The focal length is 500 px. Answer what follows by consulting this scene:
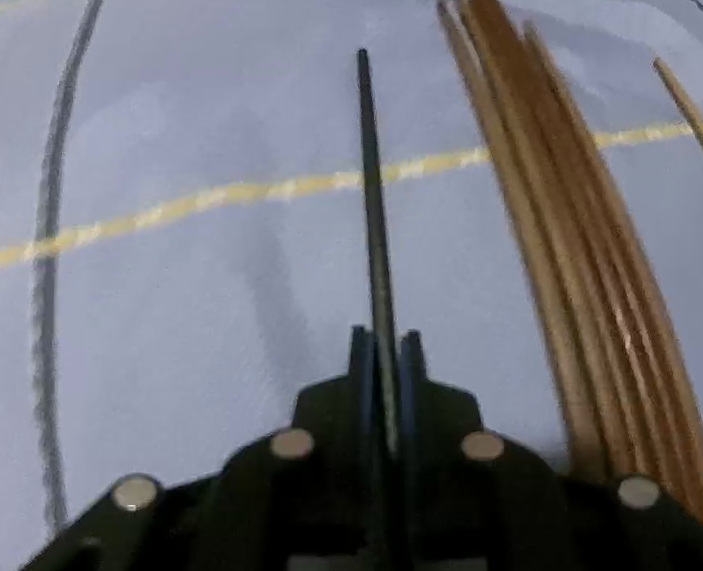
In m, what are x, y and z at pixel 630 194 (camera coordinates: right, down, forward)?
(0.097, -0.030, 0.153)

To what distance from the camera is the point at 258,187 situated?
0.147m

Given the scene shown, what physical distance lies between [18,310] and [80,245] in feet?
0.093

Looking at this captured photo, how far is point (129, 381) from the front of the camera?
0.122 meters

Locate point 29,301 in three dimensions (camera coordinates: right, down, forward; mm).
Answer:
(-96, 7, 128)

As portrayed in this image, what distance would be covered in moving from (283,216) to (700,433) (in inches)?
5.56

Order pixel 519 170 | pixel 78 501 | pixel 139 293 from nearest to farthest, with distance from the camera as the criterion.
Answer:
1. pixel 78 501
2. pixel 139 293
3. pixel 519 170

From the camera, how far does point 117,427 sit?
0.117 meters

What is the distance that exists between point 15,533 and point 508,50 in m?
0.232

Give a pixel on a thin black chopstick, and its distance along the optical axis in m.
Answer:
(369,171), 0.150 m

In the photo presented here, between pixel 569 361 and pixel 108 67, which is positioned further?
pixel 108 67

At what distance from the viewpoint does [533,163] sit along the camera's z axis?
0.497ft

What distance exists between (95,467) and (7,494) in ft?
0.102

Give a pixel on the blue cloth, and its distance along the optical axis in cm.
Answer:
[128,122], 15.4 cm

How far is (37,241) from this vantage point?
0.136 metres

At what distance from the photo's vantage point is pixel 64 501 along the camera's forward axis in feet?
0.350

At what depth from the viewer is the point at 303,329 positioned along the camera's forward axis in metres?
0.130

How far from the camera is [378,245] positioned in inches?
5.50

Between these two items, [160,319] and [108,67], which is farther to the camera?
[108,67]
